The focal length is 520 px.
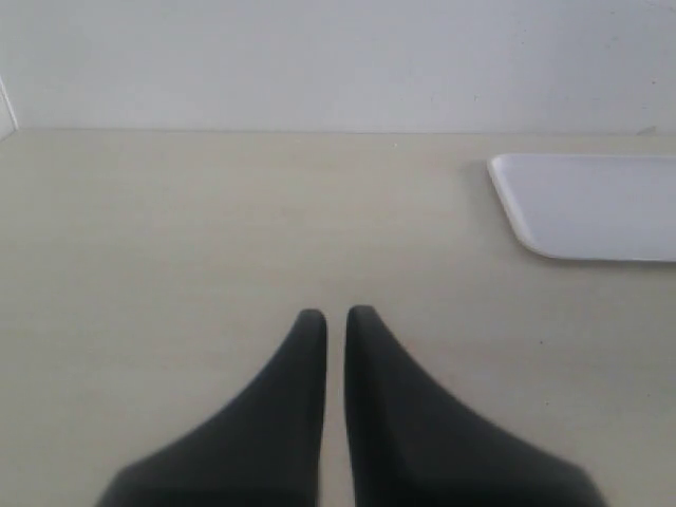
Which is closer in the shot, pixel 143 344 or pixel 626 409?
pixel 626 409

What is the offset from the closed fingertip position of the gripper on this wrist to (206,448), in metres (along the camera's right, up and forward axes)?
(-0.017, 0.006, -0.058)

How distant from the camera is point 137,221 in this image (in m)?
0.51

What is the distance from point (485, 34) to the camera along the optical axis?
60.6 centimetres

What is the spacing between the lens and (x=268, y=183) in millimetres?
573

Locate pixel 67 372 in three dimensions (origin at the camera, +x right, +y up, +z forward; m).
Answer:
(-0.183, -0.097, 0.357)

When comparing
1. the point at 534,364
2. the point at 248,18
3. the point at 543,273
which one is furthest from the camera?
the point at 248,18

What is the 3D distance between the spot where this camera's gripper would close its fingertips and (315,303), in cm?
26.7

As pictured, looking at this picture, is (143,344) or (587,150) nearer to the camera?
(143,344)

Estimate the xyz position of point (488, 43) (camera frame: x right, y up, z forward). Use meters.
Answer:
(0.178, 0.218, 0.612)

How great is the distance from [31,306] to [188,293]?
120 mm

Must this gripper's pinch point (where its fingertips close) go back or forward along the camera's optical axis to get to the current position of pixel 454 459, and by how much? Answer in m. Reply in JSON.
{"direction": "back", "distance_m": 0.060}

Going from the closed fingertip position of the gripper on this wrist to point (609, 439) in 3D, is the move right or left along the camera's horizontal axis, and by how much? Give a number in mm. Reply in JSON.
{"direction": "right", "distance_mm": 159}

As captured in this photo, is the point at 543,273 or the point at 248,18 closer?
the point at 543,273

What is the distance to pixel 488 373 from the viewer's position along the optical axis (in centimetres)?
35.0

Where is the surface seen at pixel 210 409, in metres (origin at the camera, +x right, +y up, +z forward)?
(-0.074, -0.106, 0.311)

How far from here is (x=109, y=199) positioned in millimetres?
545

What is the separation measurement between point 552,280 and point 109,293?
360mm

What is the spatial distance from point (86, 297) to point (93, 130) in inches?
14.21

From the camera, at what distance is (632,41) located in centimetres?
60.4

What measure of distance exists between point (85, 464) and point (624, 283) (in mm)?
404

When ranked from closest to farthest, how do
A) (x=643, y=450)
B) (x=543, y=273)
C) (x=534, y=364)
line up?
1. (x=643, y=450)
2. (x=534, y=364)
3. (x=543, y=273)

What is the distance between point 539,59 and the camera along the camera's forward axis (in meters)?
0.62

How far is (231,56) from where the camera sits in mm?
635

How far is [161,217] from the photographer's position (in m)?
0.52

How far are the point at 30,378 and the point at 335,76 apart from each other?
45.9cm

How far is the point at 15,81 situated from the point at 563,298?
2.258 ft
